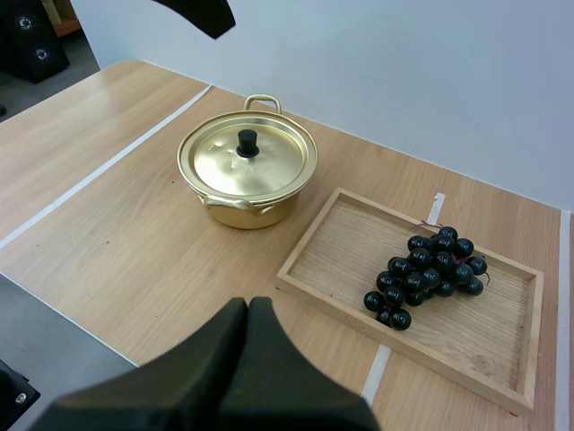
Out of the wooden tray at (340, 259) and pixel (86, 15), the one further from the camera is pixel (86, 15).
The distance separating the wooden tray at (340, 259) and pixel (476, 136) is roughly 10 in.
Compared with pixel (314, 107), pixel (58, 57) is farther from the lens by 51 in.
The image puts pixel (465, 104) at a depth of 18 in.
Pixel (476, 136) is at a depth of 19 in.
The depth of pixel (413, 60) is 18 in.
From the viewpoint of this photo, pixel (119, 74) is 26 in away.
